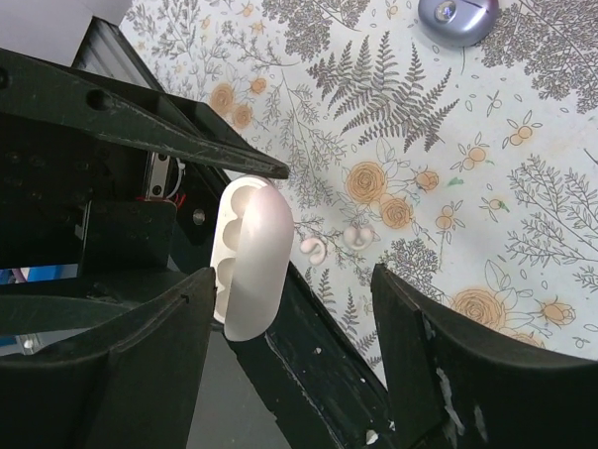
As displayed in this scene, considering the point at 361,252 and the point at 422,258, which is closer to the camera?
the point at 422,258

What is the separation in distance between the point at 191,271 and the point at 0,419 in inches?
17.91

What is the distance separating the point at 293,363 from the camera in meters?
0.406

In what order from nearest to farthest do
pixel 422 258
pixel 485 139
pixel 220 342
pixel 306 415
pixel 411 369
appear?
1. pixel 411 369
2. pixel 485 139
3. pixel 422 258
4. pixel 306 415
5. pixel 220 342

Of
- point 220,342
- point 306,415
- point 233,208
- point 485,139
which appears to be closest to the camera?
point 233,208

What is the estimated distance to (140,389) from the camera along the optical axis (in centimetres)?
7.9

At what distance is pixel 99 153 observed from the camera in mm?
189

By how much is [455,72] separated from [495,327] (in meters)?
0.211

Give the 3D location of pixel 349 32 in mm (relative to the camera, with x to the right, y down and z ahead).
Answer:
(50, -187, 378)

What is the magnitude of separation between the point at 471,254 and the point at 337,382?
17.9 cm

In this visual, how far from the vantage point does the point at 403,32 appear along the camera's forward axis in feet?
1.147

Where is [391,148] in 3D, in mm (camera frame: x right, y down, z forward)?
(84, -69, 354)

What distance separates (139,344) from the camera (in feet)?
0.257

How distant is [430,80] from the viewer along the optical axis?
336 mm

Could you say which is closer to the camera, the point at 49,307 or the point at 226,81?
the point at 49,307

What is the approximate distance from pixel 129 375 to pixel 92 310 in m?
0.115

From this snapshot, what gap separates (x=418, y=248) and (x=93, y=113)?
27.1 centimetres

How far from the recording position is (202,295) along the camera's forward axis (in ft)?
0.423

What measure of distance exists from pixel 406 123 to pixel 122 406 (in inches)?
12.93

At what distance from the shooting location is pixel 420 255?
338 mm

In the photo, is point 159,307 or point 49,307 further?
point 49,307

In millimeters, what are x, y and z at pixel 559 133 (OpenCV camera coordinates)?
(193, -67, 285)

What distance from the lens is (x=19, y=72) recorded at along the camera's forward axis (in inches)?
5.46
